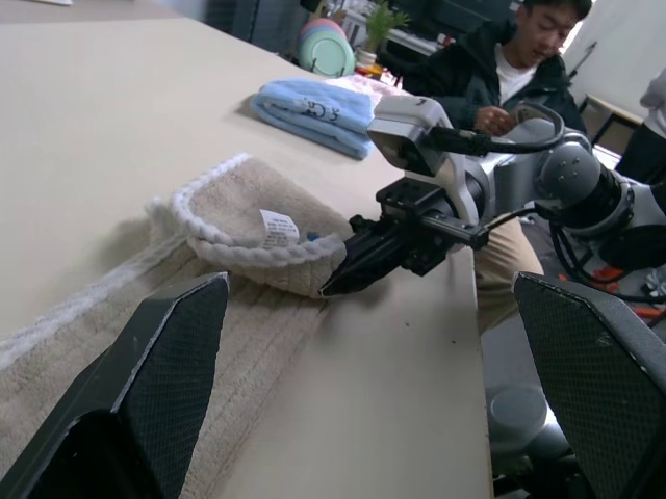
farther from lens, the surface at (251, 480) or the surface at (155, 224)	the surface at (155, 224)
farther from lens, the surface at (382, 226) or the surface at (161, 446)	the surface at (382, 226)
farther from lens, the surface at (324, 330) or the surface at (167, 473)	the surface at (324, 330)
